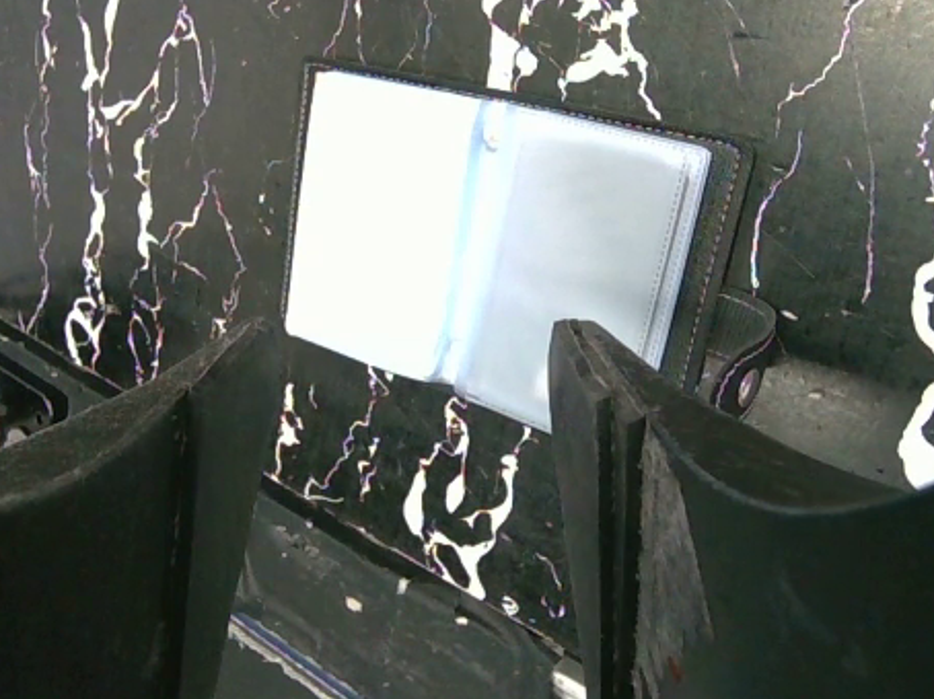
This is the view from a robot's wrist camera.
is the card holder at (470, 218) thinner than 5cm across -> no
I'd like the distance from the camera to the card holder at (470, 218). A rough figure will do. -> 0.26m
